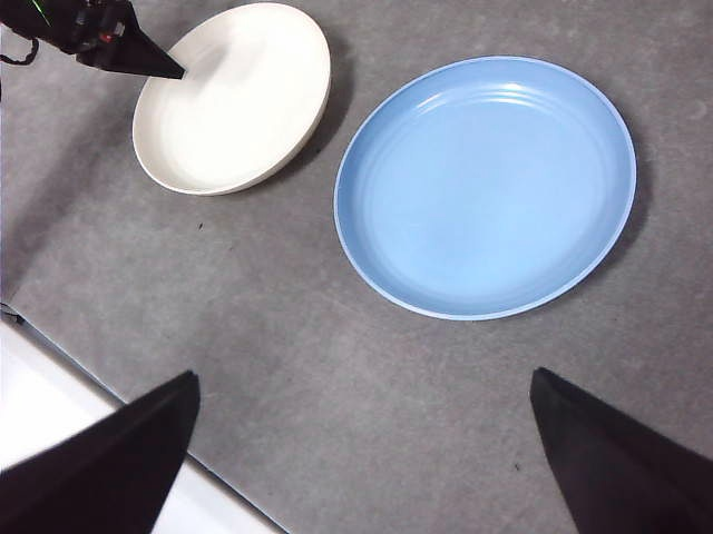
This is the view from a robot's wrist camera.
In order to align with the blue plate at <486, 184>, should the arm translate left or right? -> For the blue plate at <486, 184>, it's right.
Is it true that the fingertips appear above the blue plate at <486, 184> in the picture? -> No.
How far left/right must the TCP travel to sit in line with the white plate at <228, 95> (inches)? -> 5.0in left, more or less.
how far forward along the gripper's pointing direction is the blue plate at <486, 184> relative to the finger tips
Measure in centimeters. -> Approximately 25.2cm.
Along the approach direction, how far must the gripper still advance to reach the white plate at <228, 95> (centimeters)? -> That'd be 39.5cm.
